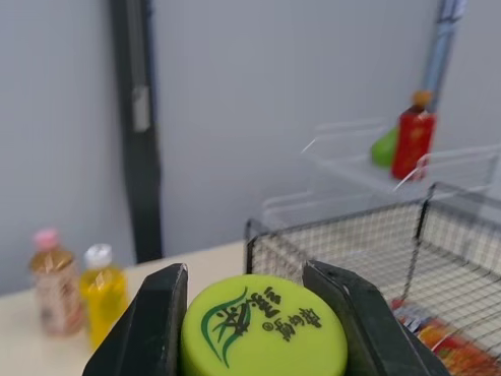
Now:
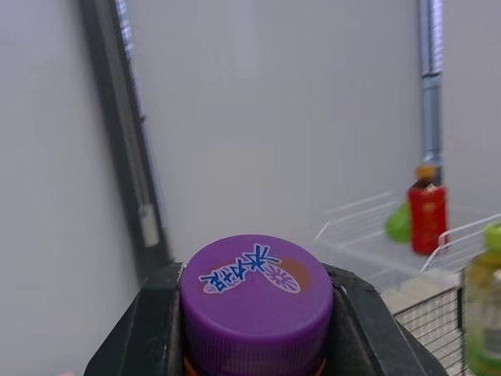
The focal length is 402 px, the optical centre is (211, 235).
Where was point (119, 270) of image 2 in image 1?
[105, 151]
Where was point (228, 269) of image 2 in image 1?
moved
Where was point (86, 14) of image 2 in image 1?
out of view
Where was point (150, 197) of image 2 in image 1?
[147, 81]
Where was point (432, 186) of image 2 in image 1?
[425, 113]
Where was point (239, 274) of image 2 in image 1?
moved
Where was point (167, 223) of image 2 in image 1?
[159, 110]
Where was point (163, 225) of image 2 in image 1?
[155, 111]
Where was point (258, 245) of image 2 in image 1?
moved
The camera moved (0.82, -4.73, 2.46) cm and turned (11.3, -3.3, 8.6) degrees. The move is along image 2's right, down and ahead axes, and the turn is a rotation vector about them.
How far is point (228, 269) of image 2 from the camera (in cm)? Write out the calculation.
Match in image 1: it moved, so can't triangulate
Depth ≈ 8.3 cm
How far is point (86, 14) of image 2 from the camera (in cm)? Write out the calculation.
Match in image 1: out of view, so can't triangulate
Depth ≈ 65.4 cm
